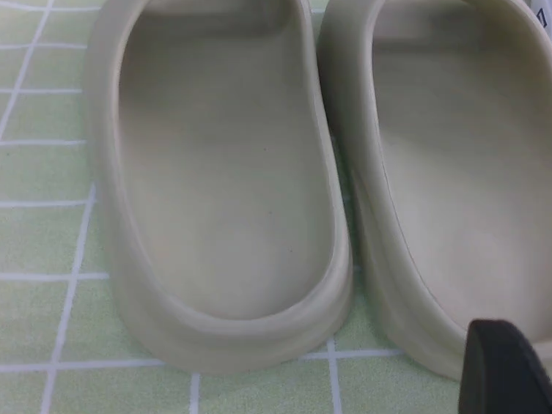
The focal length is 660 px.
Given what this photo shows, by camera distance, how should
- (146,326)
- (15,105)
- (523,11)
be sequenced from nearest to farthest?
(146,326) < (523,11) < (15,105)

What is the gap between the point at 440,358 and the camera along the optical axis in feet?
0.72

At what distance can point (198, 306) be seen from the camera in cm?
21.7

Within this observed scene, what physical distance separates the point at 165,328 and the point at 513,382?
0.463 ft

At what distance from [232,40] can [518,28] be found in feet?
0.47

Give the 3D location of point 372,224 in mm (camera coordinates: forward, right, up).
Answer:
(242, 35, -6)

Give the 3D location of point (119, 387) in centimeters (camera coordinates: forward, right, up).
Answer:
(22.4, -5.2, -6.0)

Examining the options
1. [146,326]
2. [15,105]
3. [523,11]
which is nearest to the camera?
[146,326]

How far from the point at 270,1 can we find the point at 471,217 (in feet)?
0.48

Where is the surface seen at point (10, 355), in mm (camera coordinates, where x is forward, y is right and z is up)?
(232, -90, -51)

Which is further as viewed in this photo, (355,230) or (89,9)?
(89,9)

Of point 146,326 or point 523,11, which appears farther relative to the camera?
point 523,11

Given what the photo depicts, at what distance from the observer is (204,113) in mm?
303

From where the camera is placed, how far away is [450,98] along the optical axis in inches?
12.49

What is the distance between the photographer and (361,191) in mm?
252

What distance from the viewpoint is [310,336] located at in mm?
222

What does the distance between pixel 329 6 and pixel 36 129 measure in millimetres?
151

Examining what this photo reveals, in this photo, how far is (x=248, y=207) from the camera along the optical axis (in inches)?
10.18

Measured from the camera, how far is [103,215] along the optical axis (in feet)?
0.79

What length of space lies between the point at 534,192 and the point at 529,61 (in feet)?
0.19

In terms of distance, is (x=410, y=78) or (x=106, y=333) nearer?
(x=106, y=333)

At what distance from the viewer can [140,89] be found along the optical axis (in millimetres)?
311

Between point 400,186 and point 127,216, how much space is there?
111 millimetres
